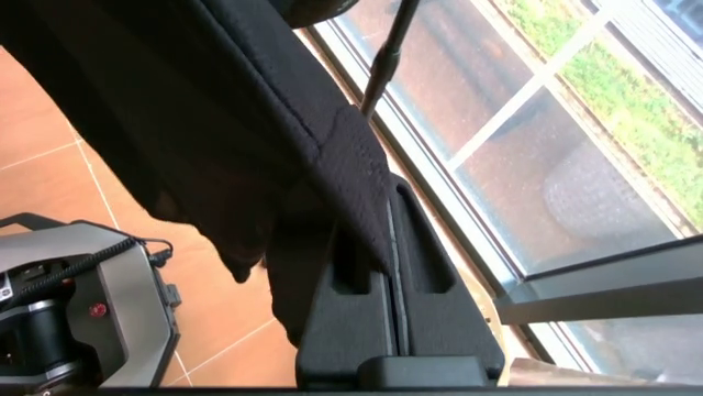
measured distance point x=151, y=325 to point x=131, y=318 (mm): 44
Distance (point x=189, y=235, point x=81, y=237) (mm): 314
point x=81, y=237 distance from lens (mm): 812
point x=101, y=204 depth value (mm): 1066
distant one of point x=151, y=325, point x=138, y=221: point x=138, y=221
